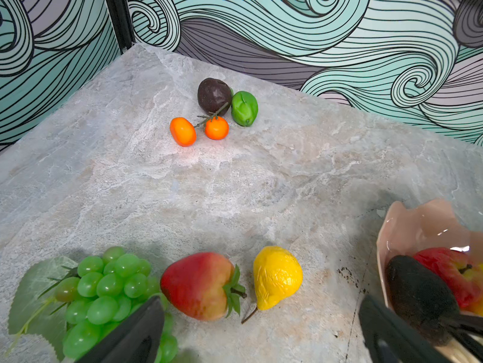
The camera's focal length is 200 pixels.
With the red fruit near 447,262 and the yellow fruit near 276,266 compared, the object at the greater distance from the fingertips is the red fruit.
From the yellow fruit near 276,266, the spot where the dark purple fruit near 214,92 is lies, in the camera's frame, 9.7 cm left, 22.8 cm up and 14.5 cm forward.
